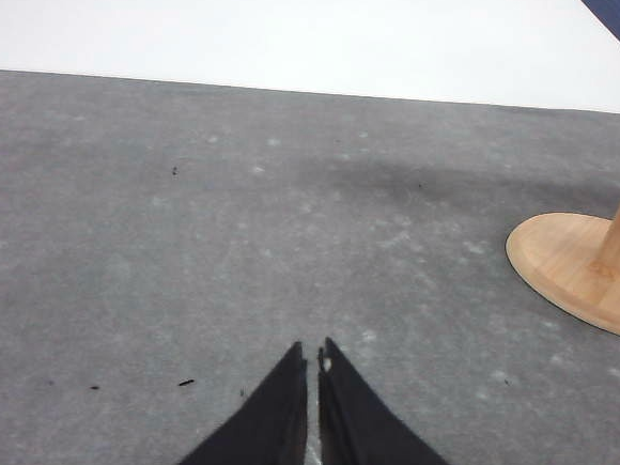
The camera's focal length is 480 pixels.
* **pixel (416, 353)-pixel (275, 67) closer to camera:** pixel (416, 353)
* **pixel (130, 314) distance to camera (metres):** 0.292
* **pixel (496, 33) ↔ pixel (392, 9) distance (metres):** 0.155
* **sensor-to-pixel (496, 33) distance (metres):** 0.695
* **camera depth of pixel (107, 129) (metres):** 0.522
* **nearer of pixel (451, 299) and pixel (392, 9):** pixel (451, 299)
